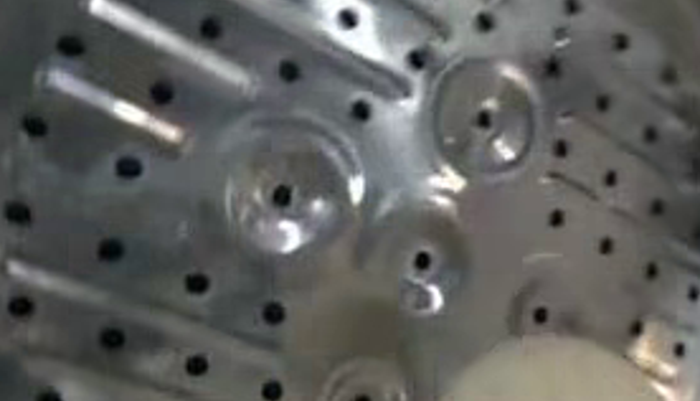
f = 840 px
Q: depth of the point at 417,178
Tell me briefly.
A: It's about 28.2 cm away.
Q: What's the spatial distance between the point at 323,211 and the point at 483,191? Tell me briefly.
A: My estimate is 5.7 cm.
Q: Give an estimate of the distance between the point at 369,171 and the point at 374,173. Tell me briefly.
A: It's about 0.2 cm.
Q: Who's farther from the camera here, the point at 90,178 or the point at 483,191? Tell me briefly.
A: The point at 483,191 is the more distant one.
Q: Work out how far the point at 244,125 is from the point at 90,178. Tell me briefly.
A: My estimate is 4.5 cm.
